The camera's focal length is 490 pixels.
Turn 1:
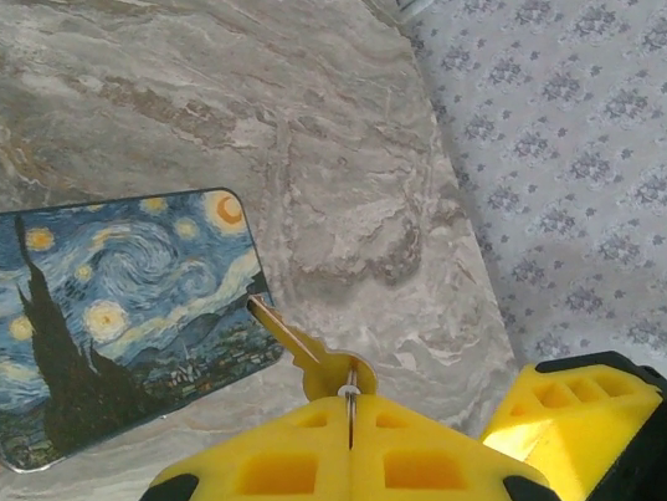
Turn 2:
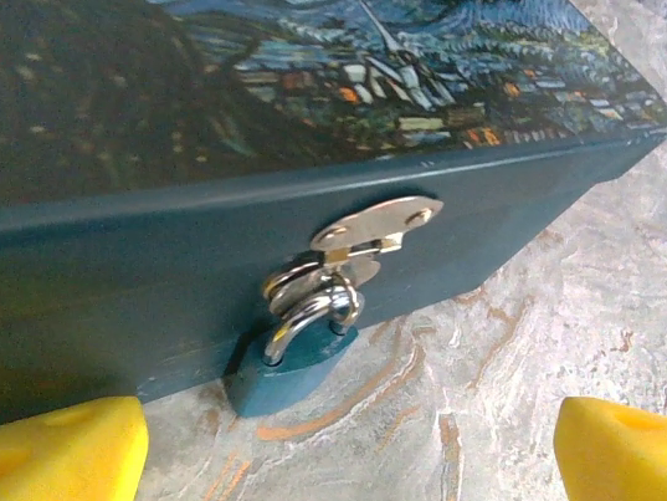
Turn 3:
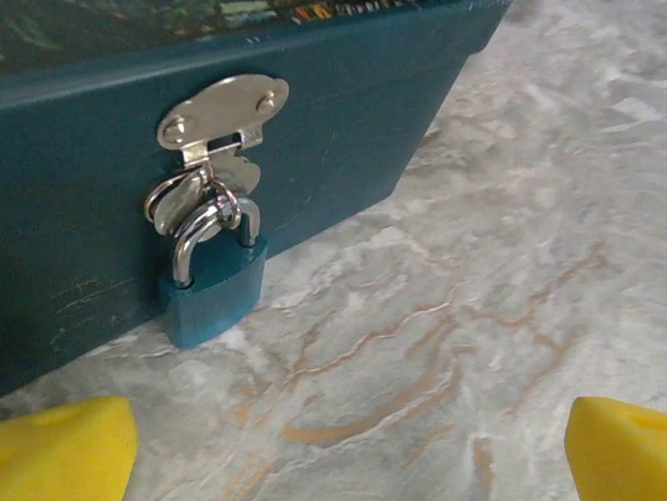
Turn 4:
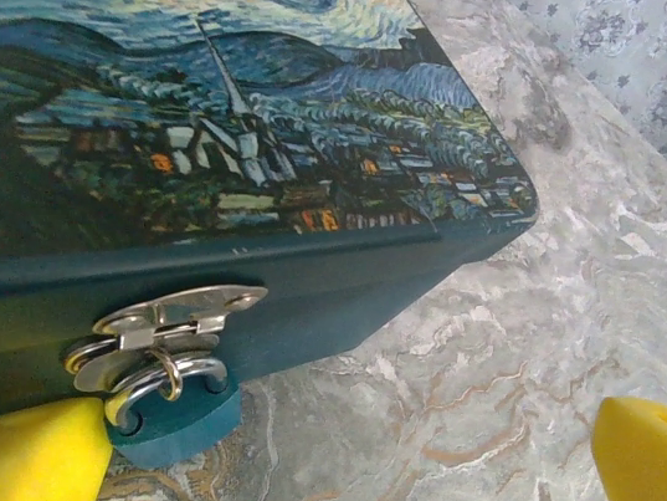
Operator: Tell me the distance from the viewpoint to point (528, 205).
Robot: 4.2 inches.
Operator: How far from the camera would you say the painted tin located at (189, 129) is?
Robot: 2.7 inches.
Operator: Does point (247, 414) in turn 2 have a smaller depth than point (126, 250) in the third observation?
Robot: Nope.
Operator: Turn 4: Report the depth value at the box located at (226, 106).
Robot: 2.9 inches.
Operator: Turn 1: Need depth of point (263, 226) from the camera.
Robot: 18.0 inches.
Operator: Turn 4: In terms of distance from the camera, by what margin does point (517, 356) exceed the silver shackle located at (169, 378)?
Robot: 4.5 inches.
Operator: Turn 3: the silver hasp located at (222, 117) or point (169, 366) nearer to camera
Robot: The silver hasp located at (222, 117).
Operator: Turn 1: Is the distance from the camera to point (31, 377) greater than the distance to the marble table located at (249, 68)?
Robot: Nope.
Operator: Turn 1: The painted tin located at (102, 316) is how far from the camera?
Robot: 10.7 inches.
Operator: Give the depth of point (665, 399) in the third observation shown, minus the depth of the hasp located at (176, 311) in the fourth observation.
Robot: 3.3 inches.
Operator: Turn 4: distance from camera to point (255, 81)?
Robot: 3.2 inches.
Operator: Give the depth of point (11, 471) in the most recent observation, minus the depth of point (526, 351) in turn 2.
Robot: -3.3 inches.
